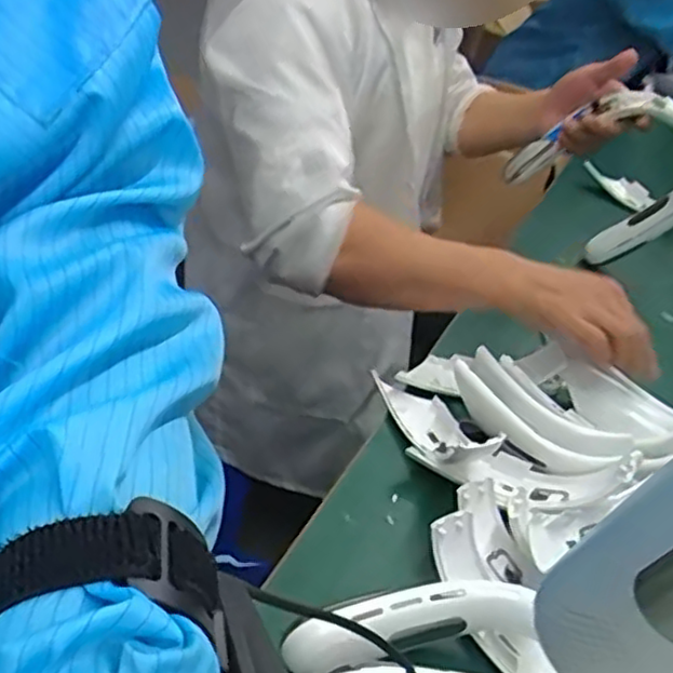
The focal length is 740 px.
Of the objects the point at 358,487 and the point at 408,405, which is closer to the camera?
the point at 358,487

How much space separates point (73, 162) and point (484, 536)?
462 millimetres

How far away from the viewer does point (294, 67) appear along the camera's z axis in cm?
73.7

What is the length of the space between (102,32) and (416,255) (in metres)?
0.51

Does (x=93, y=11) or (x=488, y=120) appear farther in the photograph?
(x=488, y=120)

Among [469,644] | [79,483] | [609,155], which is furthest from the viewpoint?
[609,155]

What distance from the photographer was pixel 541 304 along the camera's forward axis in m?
0.72

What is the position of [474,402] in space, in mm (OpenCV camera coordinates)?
(130, 63, 701)

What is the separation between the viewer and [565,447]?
25.40 inches

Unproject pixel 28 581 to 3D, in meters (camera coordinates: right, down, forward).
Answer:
(-0.072, 0.057, 0.165)

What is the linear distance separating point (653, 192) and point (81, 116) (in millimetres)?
1191

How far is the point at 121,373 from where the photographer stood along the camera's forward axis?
22.7cm

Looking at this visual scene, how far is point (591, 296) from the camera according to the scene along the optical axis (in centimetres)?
72.0

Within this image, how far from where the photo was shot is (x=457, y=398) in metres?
0.73

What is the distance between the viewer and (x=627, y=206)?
122.4cm

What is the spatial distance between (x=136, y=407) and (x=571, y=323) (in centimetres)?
57.1

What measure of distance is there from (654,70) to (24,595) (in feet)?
6.29

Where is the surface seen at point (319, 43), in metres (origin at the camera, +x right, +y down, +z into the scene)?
(-0.018, -0.287, 0.746)

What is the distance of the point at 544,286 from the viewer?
2.366 ft

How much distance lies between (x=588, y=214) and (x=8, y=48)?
1180 millimetres

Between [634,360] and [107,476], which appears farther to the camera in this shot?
[634,360]

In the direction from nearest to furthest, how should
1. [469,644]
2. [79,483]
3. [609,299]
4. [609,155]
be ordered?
[79,483] → [469,644] → [609,299] → [609,155]

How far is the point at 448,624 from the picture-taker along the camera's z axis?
0.51 meters
